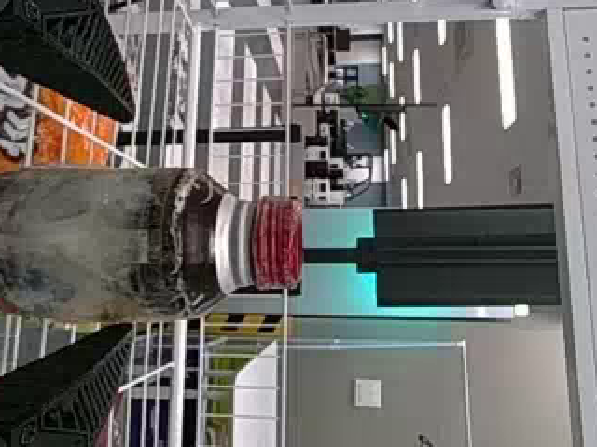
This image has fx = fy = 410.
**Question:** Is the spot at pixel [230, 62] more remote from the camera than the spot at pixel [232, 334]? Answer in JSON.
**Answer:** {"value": true}

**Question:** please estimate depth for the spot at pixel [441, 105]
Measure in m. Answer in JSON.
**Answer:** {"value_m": 6.28}

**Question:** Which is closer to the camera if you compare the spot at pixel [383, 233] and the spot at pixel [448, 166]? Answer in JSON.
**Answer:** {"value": "spot at pixel [383, 233]"}

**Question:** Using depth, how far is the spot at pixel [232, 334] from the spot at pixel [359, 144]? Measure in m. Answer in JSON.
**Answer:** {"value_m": 8.31}

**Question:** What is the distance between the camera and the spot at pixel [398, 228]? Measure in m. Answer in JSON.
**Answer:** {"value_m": 1.38}

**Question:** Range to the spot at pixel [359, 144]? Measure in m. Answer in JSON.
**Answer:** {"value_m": 9.70}

